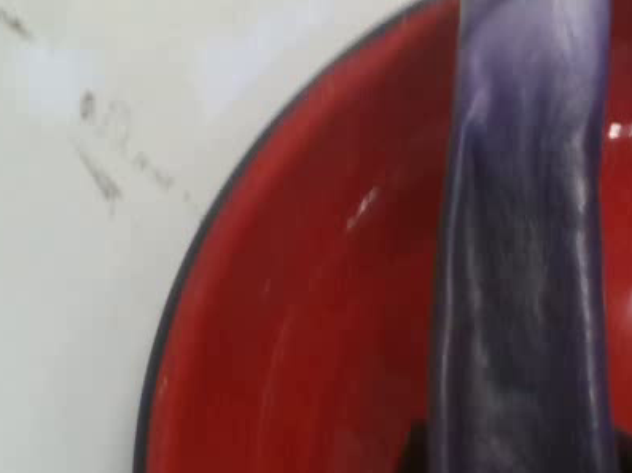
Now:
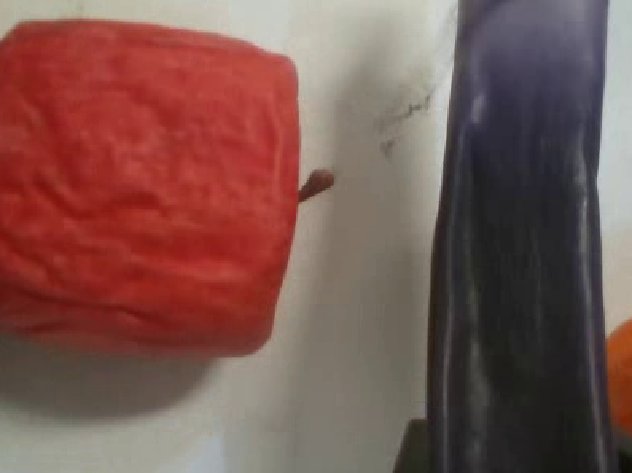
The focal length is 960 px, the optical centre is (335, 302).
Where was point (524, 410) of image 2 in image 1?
moved
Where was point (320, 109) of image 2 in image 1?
out of view
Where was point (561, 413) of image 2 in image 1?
moved
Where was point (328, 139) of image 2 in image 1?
out of view
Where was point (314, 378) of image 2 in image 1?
out of view
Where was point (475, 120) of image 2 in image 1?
moved
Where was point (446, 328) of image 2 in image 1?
moved
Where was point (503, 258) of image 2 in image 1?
moved
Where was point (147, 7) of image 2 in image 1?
out of view
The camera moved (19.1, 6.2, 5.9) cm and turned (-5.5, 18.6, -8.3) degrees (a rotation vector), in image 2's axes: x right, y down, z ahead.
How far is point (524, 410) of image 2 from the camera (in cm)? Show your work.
In image 1: it moved, so can't triangulate
Estimated depth ≈ 14.9 cm
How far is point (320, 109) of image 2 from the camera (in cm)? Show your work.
In image 1: out of view, so can't triangulate
Estimated depth ≈ 24.1 cm
